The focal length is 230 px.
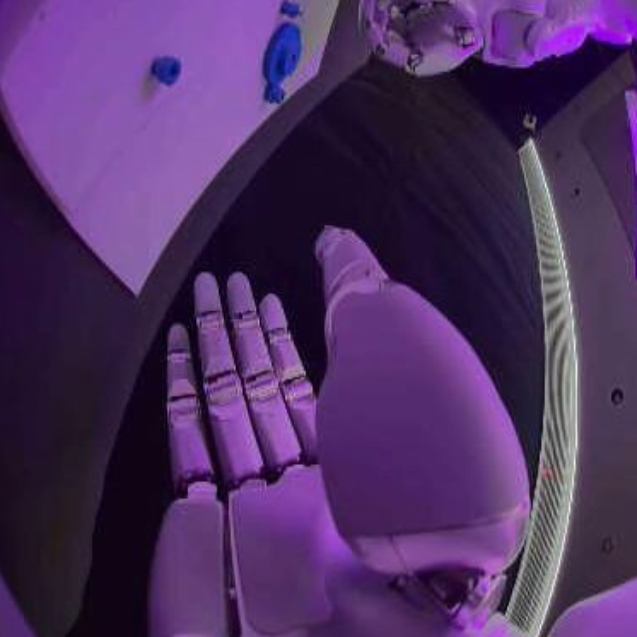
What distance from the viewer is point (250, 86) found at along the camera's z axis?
190 millimetres

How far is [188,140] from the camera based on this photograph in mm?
161

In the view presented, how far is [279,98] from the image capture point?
22.3 centimetres

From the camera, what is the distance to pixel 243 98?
193 mm

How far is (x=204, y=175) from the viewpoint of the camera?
20.9 cm

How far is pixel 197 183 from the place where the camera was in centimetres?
20.5

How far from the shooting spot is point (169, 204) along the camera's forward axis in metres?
0.18
